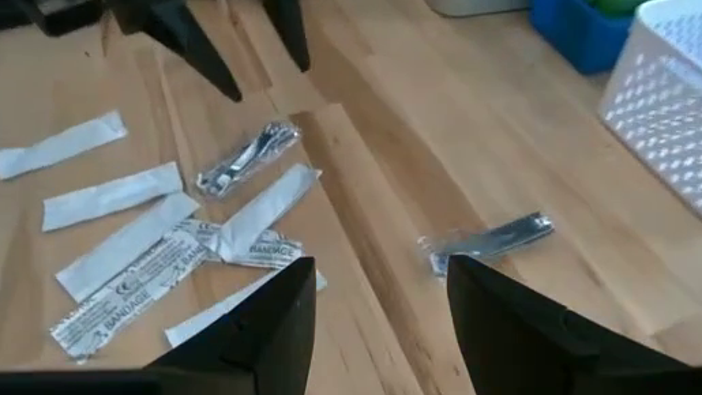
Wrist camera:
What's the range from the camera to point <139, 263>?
26.8cm
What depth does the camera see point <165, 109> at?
35.6cm
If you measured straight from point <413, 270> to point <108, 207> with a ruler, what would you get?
20.6cm
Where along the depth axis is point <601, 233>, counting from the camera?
28.9cm
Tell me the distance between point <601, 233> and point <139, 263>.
29.4cm
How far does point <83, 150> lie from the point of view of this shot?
32.6cm
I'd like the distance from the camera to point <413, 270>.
27.1cm
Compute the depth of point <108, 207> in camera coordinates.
29.4cm
